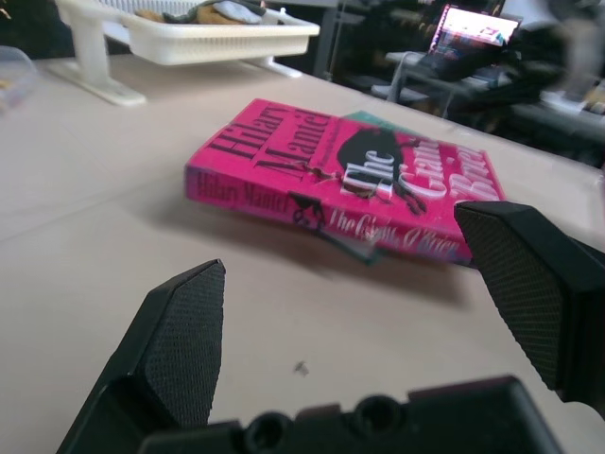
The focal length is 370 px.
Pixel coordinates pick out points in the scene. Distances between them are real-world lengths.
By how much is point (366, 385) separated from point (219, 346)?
0.13 m

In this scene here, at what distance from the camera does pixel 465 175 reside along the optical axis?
1.016 ft

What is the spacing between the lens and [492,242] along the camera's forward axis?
0.285 feet

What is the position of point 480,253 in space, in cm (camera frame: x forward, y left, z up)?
(9.4, -4.5, -0.6)

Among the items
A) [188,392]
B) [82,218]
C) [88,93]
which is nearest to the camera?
[188,392]

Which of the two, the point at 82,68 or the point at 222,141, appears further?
the point at 82,68

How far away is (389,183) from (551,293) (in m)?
0.22

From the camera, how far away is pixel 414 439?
0.04 m

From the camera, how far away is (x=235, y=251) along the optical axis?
25.1 centimetres

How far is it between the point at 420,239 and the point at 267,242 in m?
0.11

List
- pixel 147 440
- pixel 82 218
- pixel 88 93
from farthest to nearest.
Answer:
1. pixel 88 93
2. pixel 82 218
3. pixel 147 440

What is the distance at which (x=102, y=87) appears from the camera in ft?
1.46

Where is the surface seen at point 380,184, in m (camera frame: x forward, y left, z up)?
(0.273, -0.057, 0.032)

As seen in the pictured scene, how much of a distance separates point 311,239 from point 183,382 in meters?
0.22

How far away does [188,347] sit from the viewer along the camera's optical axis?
7.9cm

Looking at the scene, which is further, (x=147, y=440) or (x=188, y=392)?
(x=188, y=392)

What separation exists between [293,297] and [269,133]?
5.66 inches

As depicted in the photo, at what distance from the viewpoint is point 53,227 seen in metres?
0.23

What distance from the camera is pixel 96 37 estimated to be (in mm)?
454

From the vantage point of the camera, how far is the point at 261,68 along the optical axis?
0.69m

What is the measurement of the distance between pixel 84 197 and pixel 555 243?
0.929 ft

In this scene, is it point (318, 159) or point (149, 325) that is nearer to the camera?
point (149, 325)

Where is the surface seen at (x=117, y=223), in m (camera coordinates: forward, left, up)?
(0.251, 0.125, 0.003)
